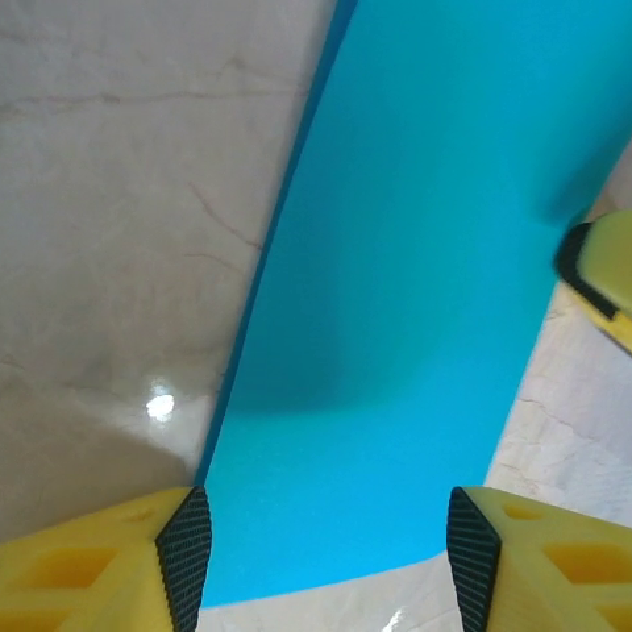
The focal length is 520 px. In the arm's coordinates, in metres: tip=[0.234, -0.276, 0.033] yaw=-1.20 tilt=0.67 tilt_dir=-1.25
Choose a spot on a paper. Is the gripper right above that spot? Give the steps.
Paper: pixel (436, 263)
Spot straight below the gripper: (275, 462)
Offset right in the image ≈ 0.042 m
Offset up in the image ≈ 0.033 m
Image right, in the arm's axes = (cos(yaw), sin(yaw)) = (cos(-1.20), sin(-1.20)) = (0.362, -0.932)
Image up, in the arm's axes = (-sin(yaw), cos(yaw)) = (0.932, 0.362)
Move = offset right × image right + offset up × image up = 0.042 × (0.362, -0.932) + 0.033 × (0.932, 0.362) = (0.046, -0.027) m
Target = tip + move = (0.234, -0.276) + (0.046, -0.027) = (0.280, -0.303) m
Distance to move = √(0.046² + (-0.027)²) = 0.053 m
Lined up (within 0.02 m)? 0.053 ≥ 0.02, so no
